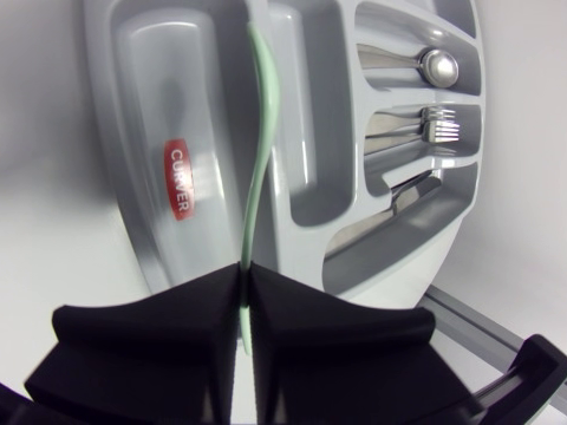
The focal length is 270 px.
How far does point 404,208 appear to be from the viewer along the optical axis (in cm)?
26.5

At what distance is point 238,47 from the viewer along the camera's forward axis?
0.10 m

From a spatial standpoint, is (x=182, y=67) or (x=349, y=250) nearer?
(x=182, y=67)

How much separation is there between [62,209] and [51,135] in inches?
1.54

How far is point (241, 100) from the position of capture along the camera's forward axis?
0.11m

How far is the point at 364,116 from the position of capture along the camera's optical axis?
0.13 m

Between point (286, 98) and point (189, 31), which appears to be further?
point (286, 98)

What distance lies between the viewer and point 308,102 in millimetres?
145

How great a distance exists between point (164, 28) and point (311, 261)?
0.483ft

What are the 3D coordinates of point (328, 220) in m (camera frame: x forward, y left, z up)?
(0.148, -0.025, -0.004)

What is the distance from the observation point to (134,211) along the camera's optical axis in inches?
3.95

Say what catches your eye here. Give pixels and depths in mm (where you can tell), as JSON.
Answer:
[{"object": "organizer", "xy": [147, 71], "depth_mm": 102}, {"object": "pale green utensil", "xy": [258, 177]}, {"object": "spoon", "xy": [436, 65], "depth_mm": 215}, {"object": "fork", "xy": [436, 113], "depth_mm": 244}]

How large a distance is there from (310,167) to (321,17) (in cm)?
8.9

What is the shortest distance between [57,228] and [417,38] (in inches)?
12.44

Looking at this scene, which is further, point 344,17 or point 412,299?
point 412,299

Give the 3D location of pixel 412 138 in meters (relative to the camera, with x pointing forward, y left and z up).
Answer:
(0.240, -0.131, 0.071)

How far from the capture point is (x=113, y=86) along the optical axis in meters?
0.08

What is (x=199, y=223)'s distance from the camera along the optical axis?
145 mm
